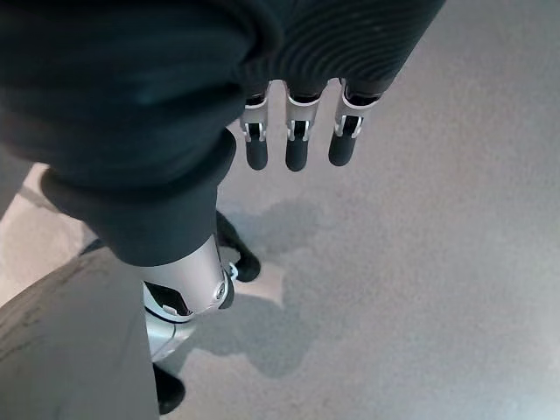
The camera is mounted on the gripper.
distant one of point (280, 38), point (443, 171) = point (443, 171)
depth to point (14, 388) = 4.7 in
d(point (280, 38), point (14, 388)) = 6.7 in
